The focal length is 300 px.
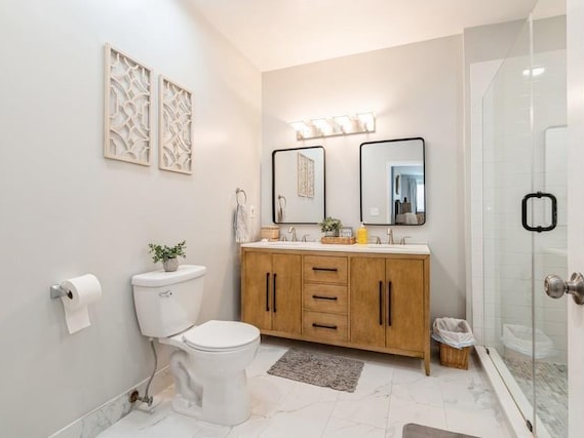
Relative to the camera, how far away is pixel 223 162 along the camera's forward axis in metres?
2.52

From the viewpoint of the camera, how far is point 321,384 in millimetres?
1941

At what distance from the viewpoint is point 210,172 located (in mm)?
2378

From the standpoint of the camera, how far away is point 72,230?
1.45 m

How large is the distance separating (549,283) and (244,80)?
2.79 meters

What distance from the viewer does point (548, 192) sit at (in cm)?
164

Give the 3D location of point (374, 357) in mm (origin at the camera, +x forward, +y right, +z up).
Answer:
(2294, 630, -1060)

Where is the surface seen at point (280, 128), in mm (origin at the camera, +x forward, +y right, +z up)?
(3074, -111, 915)

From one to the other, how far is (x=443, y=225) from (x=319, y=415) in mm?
1745

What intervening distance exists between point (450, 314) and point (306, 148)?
1941 millimetres

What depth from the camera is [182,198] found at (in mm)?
2091

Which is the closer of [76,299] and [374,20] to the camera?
[76,299]

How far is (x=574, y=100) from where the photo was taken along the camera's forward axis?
0.68 meters

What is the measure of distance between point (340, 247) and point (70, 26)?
200 centimetres

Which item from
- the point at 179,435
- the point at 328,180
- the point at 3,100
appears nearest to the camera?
the point at 3,100

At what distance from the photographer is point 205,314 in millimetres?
2306

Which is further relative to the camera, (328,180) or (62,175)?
(328,180)

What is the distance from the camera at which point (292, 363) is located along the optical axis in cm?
221

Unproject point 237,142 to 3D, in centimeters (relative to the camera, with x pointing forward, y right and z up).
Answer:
(272, -48, 69)

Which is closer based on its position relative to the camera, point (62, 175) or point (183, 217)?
point (62, 175)

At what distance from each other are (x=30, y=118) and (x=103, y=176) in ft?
1.21

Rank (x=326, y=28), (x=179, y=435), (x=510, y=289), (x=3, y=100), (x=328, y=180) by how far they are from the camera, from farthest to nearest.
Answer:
(x=328, y=180) > (x=326, y=28) > (x=510, y=289) > (x=179, y=435) > (x=3, y=100)

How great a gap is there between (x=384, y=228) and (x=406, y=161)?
2.00 ft
